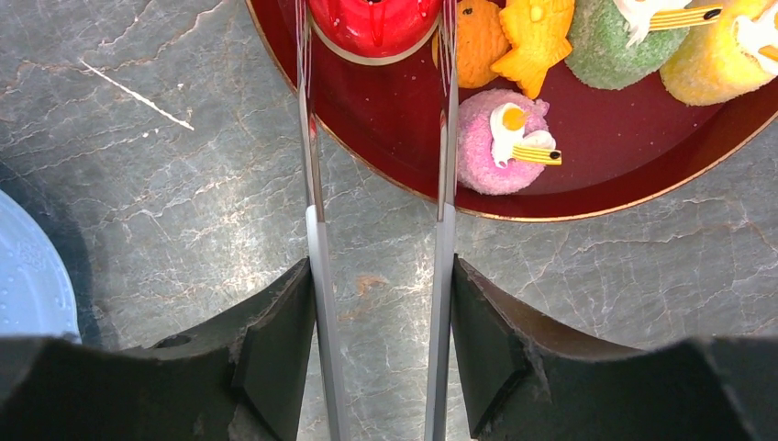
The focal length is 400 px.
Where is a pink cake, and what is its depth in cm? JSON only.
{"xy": [490, 179], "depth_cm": 19.8}
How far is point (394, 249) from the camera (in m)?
0.239
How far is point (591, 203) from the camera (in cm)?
21.2
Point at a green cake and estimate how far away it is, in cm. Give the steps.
Position in the image: (608, 64)
Edges: (570, 31), (661, 65)
Size in pixels = sqrt((661 - 570)^2 + (65 - 31)^2) = 97 px
Actual size: about 4.5 cm
Distance = focal length * actual size / size in pixels = 400 * 4.5 / 97 = 18.6 cm
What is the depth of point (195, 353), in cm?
6.2
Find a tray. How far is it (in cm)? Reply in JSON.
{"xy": [641, 142], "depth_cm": 22.1}
